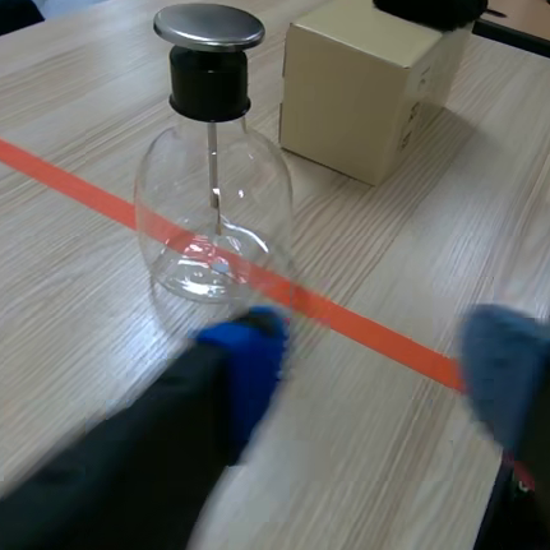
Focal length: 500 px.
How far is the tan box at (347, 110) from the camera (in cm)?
37.8
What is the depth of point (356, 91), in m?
0.368
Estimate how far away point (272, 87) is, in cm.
50.0
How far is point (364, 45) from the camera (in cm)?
35.0
